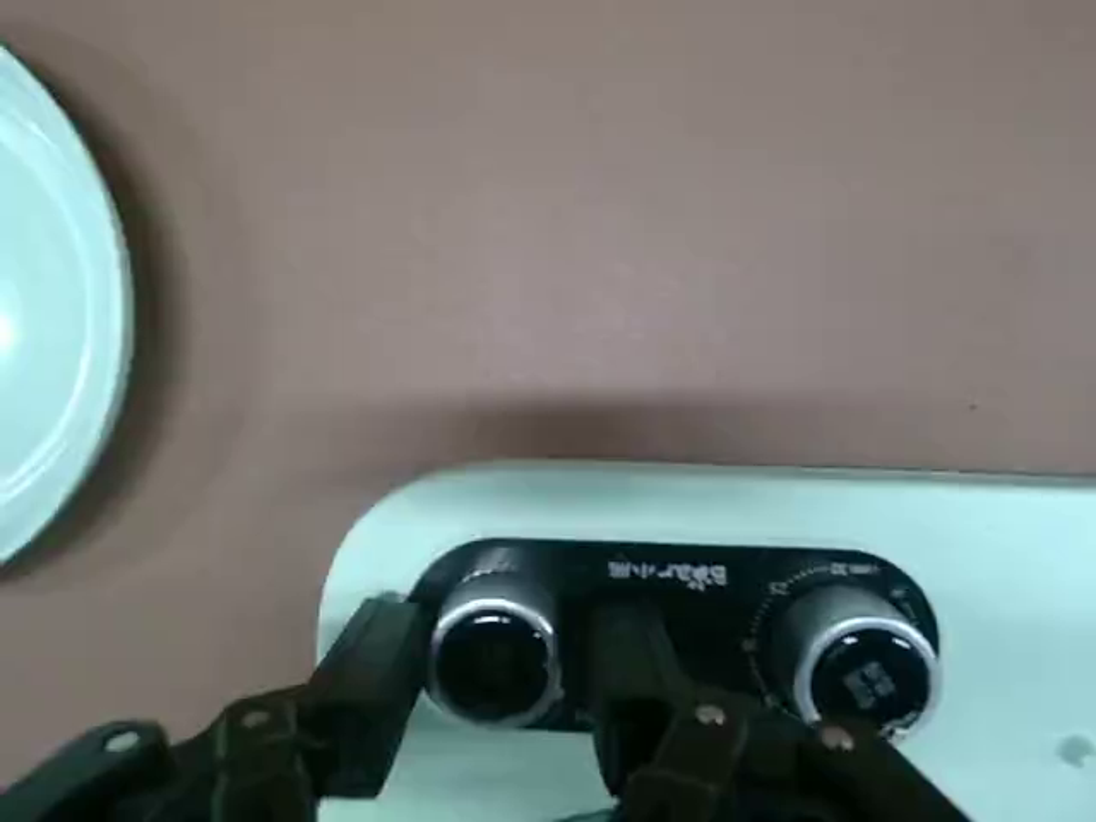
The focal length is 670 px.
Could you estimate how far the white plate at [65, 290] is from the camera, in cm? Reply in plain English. The white plate at [65, 290] has a depth from the camera of 22.3 cm.
